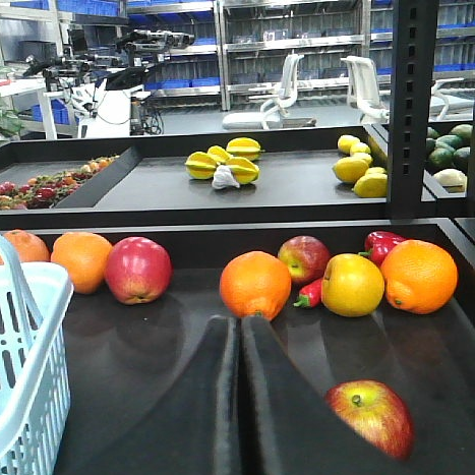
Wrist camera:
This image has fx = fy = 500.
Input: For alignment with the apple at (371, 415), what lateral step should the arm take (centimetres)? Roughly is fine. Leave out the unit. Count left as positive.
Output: -10
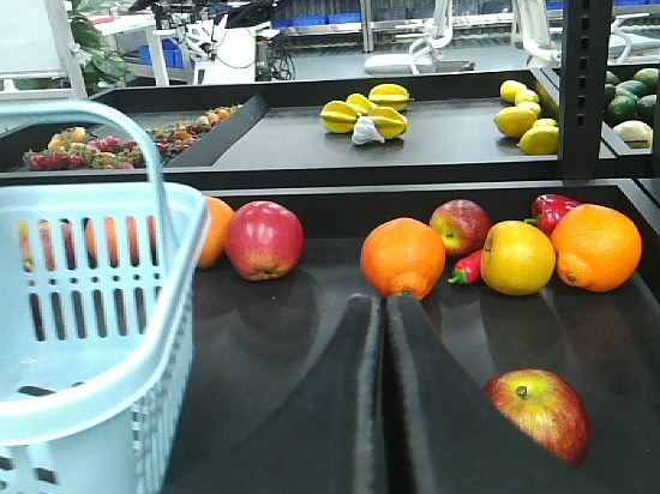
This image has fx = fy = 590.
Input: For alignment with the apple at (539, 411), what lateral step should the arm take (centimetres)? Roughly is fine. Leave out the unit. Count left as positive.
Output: -10
